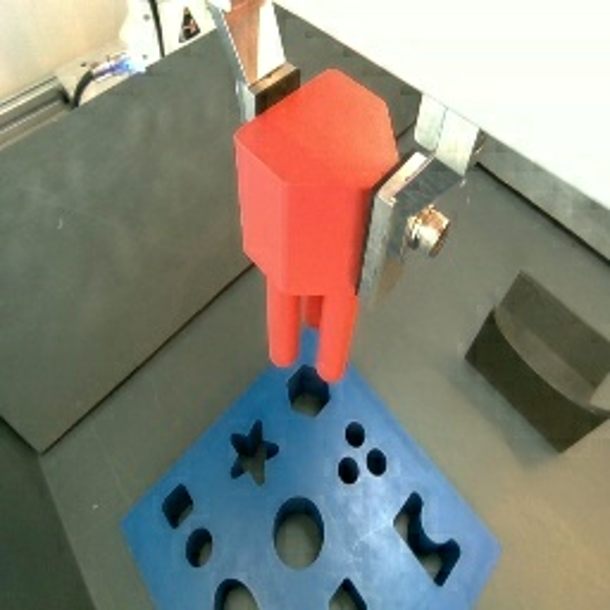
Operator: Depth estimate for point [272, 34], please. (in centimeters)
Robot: about 13.3 cm
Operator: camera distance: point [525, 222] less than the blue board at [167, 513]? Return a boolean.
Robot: false
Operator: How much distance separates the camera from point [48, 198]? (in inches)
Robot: about 14.4 in
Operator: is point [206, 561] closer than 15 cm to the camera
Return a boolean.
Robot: false
